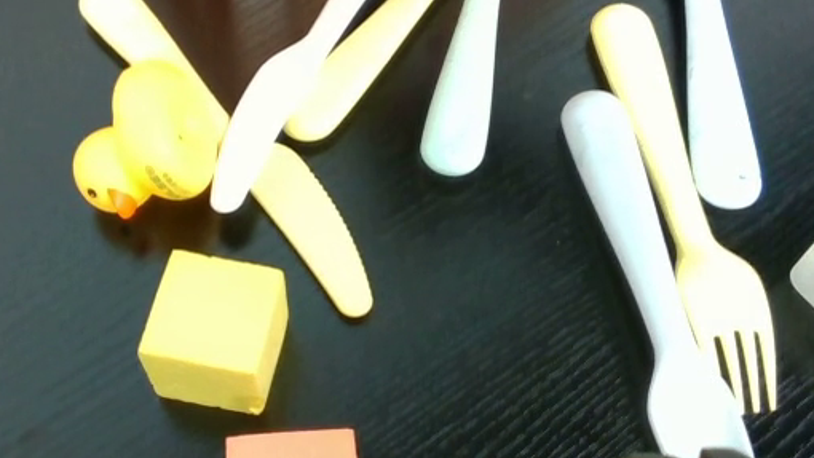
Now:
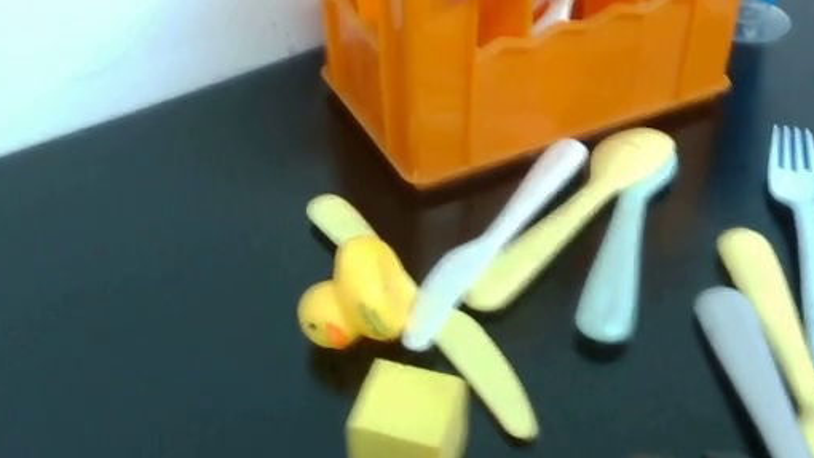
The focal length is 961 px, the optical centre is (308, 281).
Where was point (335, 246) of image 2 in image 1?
[122, 62]
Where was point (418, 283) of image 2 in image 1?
[230, 109]
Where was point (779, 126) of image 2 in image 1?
out of view
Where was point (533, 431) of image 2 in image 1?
[369, 306]
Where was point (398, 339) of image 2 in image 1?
[205, 195]
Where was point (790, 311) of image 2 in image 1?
[673, 116]
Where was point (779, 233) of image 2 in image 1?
[664, 3]
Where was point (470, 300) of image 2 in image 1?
[292, 130]
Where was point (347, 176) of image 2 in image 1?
out of view
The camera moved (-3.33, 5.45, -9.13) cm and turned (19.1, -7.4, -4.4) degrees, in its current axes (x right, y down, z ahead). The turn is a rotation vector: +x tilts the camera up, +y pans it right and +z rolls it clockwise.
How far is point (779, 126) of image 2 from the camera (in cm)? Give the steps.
In image 1: out of view, so can't triangulate
Estimated depth ~ 52.3 cm
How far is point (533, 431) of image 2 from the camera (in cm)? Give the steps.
In image 1: (369, 306)
Lens distortion: small
Corrected for the turn = (369, 306) rotated by (-19.1, 7.4, 4.4) degrees = (490, 656)
Parallax in y = 656 - 431 = 225 px
Pixels from centre = 656 - 281 = 375 px
Depth = (focal length * move down - pixels from centre * move ahead) / parallax = (961 * 5.45 - 375 * (-9.13)) / 225 = (5237.45 - (-3423.75)) / 225 = 8661.2 / 225 = 38.5 cm
